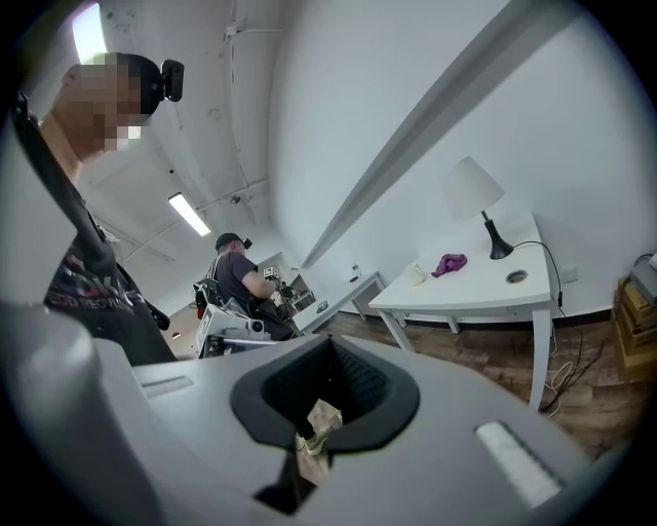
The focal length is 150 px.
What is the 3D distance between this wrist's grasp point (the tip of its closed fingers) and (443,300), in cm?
51.7

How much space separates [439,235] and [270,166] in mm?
2553

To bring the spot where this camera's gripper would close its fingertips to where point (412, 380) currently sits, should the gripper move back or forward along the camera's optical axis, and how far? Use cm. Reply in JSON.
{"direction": "back", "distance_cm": 5.7}

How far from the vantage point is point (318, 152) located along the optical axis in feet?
3.931

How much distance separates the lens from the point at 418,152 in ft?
2.371

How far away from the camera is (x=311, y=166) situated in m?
1.388

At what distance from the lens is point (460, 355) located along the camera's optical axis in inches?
31.39

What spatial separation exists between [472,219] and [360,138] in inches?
31.96

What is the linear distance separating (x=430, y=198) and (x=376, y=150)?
0.437 m

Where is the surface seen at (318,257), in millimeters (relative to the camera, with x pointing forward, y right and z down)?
(2854, -231, -32)

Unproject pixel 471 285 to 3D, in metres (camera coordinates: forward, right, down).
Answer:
(0.400, 0.458, 0.085)

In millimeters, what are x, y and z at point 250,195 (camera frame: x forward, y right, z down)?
(2702, -1563, -1234)

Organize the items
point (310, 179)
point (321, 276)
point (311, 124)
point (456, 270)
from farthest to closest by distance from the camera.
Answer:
point (321, 276), point (310, 179), point (311, 124), point (456, 270)

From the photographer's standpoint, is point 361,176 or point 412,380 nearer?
point 412,380

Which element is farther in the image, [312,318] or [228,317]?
[312,318]

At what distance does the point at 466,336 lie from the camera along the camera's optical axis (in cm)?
89.2

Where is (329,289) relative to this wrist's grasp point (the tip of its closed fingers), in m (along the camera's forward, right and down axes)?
(3.227, -0.041, 0.604)

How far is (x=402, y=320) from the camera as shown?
1605 millimetres

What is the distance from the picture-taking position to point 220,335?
0.561 feet

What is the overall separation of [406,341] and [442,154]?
108.2 cm

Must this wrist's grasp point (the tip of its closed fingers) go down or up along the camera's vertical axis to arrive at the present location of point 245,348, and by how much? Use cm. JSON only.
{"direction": "down", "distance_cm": 5.7}

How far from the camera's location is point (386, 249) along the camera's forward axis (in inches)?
53.70

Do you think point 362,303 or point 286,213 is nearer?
point 362,303

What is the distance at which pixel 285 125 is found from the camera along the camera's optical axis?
134.2 centimetres

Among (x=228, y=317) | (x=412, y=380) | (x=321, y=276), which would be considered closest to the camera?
(x=412, y=380)

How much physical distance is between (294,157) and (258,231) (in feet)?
8.846

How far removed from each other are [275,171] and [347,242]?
5.286ft
